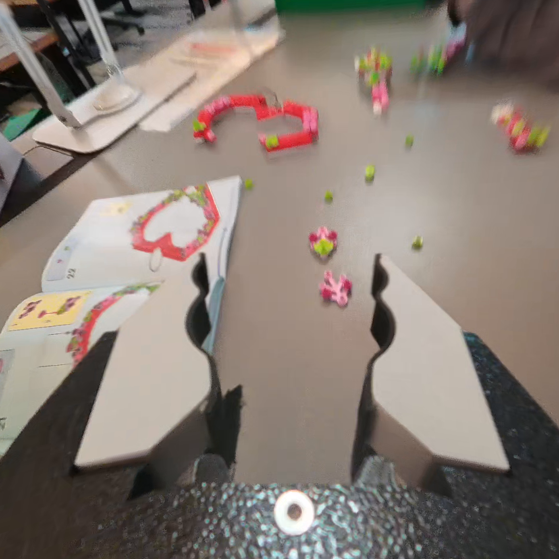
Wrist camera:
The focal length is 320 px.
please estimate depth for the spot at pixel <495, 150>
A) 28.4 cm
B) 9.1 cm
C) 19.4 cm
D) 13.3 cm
A)
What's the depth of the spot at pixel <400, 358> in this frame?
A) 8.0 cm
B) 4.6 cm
A)
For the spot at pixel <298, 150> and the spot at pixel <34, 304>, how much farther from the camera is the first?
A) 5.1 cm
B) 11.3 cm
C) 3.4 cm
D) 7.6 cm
D)
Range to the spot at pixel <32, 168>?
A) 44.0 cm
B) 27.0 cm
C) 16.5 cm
A)
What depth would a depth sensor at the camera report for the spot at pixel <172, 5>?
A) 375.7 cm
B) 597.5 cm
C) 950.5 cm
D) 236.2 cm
A)
